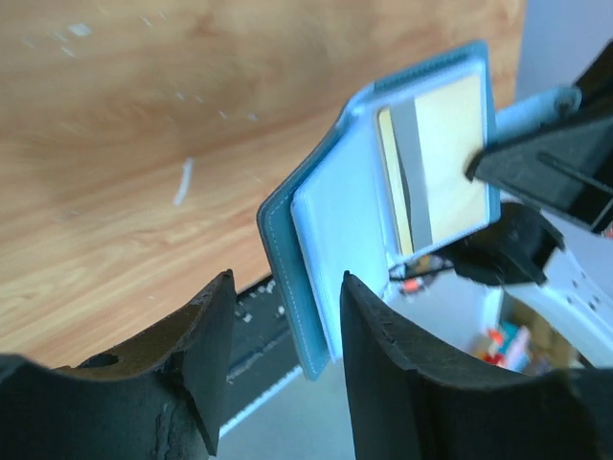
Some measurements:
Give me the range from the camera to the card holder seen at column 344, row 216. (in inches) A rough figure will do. Roughly 7in from the viewpoint.
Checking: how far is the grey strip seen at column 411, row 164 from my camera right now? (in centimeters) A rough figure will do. I'd say 21cm.
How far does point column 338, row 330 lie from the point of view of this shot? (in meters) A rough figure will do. Its depth is about 0.18m.
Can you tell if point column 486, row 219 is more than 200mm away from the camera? yes
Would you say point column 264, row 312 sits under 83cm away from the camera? yes
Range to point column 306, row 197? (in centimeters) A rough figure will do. Its depth is about 15cm.
